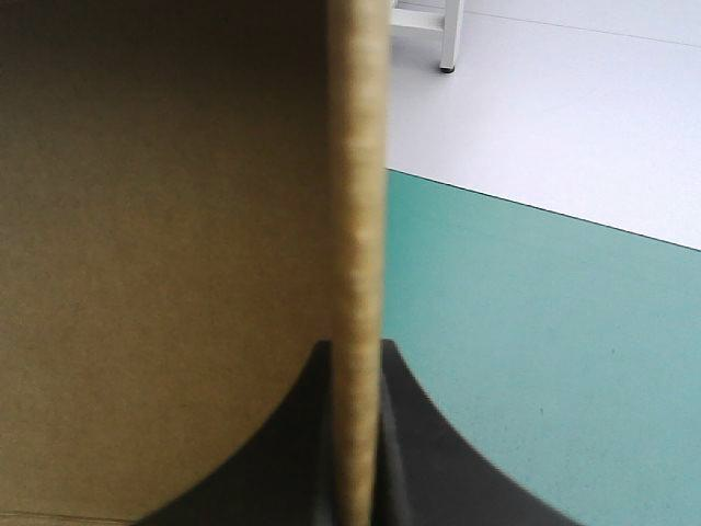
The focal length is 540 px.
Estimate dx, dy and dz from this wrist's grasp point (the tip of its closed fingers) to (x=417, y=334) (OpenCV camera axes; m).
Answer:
(0.063, 0.059, 0.387)

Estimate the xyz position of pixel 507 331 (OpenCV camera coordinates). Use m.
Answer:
(0.148, 0.088, 0.507)

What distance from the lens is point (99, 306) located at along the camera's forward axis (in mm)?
175

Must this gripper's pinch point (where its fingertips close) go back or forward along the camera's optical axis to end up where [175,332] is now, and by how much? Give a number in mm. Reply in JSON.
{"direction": "forward", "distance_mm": 53}

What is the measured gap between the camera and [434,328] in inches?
20.20

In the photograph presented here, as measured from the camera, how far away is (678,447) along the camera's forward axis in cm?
43.9

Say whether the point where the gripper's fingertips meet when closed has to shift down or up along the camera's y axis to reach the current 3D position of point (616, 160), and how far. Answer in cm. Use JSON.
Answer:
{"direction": "up", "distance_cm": 26.0}

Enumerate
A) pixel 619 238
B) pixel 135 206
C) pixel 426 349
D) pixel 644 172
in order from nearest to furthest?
pixel 135 206
pixel 426 349
pixel 619 238
pixel 644 172

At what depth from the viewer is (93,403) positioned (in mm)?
185

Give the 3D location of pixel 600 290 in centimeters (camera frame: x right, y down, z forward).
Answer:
(24.4, 5.2, 53.0)

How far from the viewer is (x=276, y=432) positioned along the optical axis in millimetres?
81

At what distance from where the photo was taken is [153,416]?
7.29 inches

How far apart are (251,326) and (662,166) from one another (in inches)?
67.60

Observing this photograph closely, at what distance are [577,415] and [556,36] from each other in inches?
74.00

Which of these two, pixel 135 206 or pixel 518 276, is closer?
pixel 135 206

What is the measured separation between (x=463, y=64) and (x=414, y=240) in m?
1.548

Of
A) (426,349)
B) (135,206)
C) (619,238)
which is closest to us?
(135,206)

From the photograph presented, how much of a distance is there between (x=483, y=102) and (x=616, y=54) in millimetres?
538

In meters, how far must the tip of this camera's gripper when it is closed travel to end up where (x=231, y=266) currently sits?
0.064

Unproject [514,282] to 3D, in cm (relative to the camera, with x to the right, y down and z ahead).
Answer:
(16.4, 4.4, 54.0)

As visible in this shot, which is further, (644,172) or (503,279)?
(644,172)

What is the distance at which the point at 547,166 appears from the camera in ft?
5.304

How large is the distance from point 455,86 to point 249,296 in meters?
1.830

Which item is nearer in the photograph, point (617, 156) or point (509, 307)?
point (509, 307)

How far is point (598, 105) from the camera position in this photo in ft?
5.792

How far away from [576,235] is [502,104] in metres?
1.330

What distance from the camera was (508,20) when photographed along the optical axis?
2.094 m
